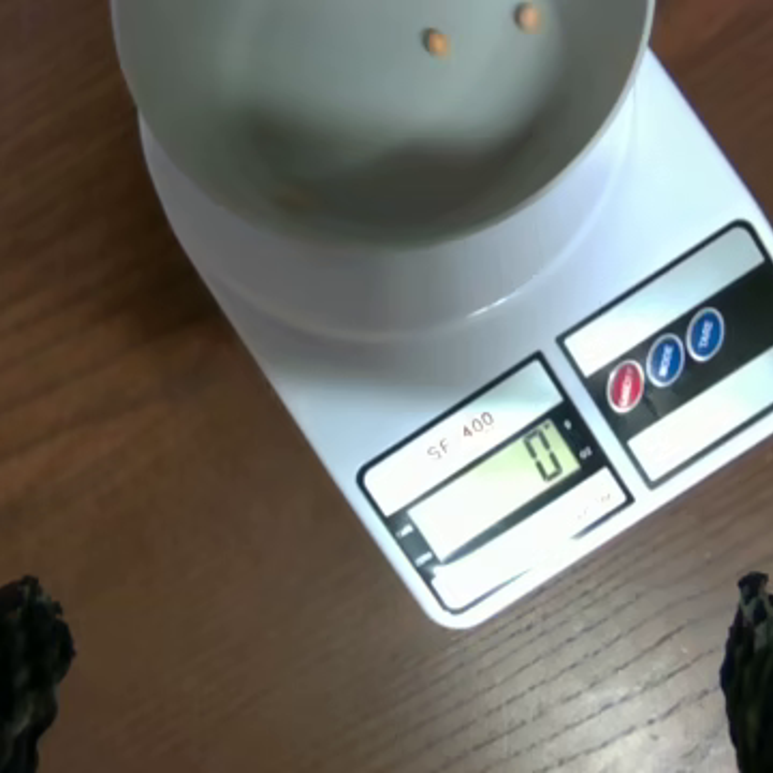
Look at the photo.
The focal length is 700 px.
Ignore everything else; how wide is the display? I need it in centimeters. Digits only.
1.8
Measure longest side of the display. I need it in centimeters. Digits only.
5.1
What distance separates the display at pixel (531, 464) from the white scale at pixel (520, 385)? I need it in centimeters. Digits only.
2.4
